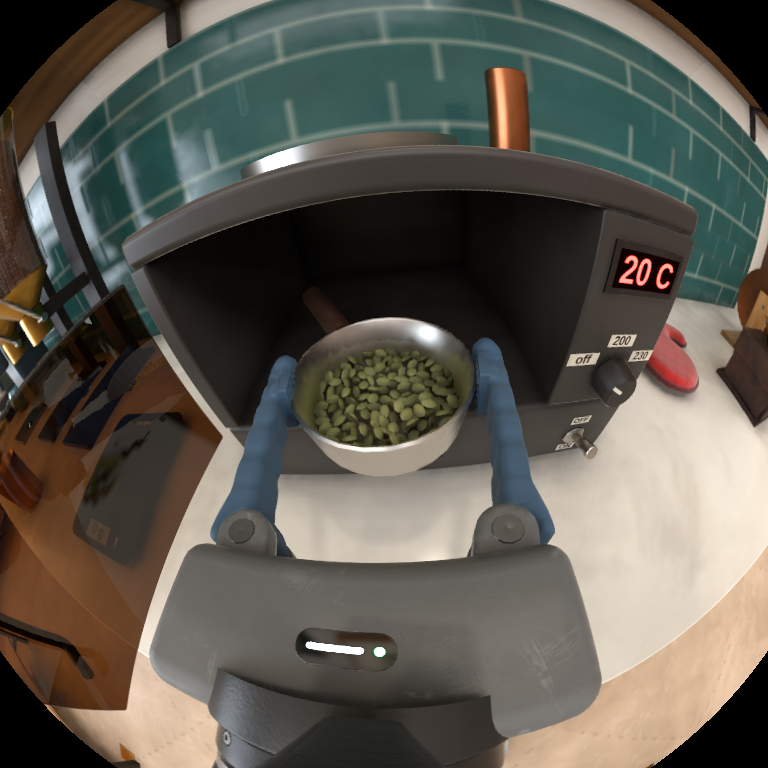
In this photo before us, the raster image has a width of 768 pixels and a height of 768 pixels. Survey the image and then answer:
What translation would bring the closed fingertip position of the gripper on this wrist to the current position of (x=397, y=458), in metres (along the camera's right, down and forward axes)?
(0.006, 0.045, -0.046)

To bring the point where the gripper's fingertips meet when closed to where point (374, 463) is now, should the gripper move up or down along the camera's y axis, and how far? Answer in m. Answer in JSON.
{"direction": "down", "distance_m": 0.048}

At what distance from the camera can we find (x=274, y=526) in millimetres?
81

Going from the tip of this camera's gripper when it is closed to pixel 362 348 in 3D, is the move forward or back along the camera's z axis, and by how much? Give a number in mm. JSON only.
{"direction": "forward", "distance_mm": 32}

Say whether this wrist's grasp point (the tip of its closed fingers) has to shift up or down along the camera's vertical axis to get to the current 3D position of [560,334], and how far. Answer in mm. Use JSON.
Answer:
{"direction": "up", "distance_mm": 22}

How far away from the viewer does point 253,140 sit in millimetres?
293

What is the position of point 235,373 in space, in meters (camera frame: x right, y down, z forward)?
(-0.117, -0.008, 0.201)

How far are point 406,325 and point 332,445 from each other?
10.6 cm

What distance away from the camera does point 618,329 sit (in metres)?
0.133

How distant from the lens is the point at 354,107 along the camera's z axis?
27.2 cm

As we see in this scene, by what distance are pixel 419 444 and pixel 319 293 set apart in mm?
156

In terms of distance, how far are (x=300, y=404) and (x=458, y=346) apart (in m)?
0.102

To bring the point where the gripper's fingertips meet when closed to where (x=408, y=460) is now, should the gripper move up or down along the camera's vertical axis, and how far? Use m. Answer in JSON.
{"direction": "down", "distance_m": 0.047}

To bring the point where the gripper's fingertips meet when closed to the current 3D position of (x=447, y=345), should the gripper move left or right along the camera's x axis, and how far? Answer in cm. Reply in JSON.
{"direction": "right", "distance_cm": 4.1}

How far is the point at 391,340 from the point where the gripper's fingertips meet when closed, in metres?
0.038

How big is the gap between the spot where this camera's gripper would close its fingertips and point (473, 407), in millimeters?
70

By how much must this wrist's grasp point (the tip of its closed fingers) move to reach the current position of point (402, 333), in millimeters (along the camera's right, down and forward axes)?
(13, -27, 25)

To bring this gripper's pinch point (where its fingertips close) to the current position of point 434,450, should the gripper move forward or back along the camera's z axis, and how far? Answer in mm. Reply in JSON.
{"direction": "back", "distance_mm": 37}

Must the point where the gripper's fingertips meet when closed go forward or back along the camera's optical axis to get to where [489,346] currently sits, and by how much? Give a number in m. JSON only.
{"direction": "back", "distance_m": 0.023}

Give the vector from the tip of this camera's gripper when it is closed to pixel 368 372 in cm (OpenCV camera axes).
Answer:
(-1.1, 0.1, 1.9)
